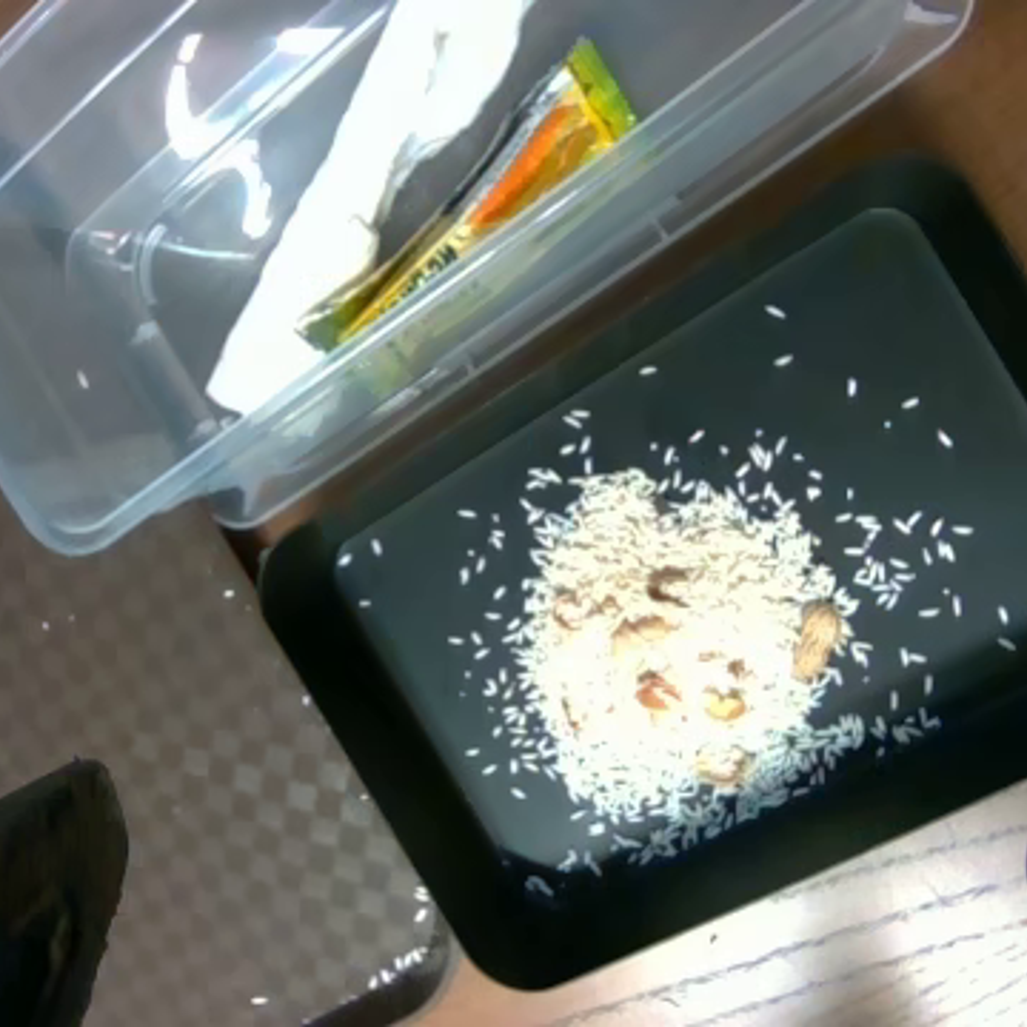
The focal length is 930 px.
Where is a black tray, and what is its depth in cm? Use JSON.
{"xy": [874, 289], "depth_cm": 30.6}
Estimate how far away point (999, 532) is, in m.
0.306
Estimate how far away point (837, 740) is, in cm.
32.6
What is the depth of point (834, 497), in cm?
31.7
